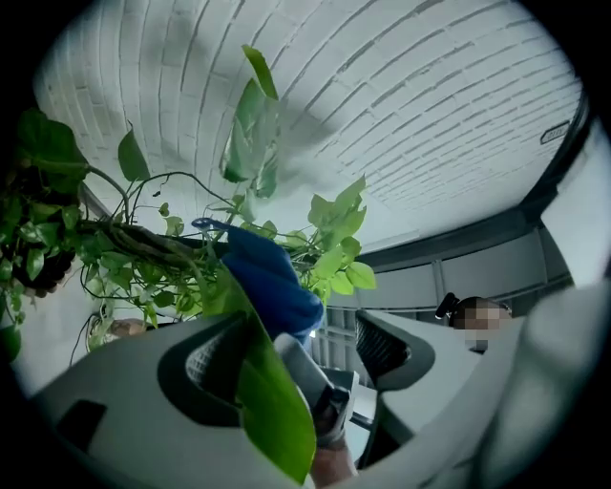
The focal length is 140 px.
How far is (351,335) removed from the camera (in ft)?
8.76

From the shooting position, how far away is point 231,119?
0.32m

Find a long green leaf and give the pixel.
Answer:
[271, 410]

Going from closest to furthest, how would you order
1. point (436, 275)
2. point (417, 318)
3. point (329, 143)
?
point (329, 143)
point (436, 275)
point (417, 318)

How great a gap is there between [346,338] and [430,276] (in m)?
2.30

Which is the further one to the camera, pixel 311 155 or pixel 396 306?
pixel 396 306

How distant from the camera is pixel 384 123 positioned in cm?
35.2

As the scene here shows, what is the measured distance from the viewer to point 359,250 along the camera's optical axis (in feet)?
1.75

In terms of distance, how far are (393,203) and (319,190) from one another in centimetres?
54.6

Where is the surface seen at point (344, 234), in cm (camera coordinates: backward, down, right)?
(-38.2, -2.5, 10.8)

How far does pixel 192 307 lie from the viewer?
347 millimetres

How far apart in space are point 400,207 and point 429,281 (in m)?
1.39

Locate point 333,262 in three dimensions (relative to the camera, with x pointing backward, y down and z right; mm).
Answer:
(-442, 58, 92)

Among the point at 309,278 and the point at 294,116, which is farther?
the point at 309,278

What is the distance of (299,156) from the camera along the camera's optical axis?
49.0cm

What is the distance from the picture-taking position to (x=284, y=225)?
1.07 meters

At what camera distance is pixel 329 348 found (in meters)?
3.16

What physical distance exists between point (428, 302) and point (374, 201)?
1.72m
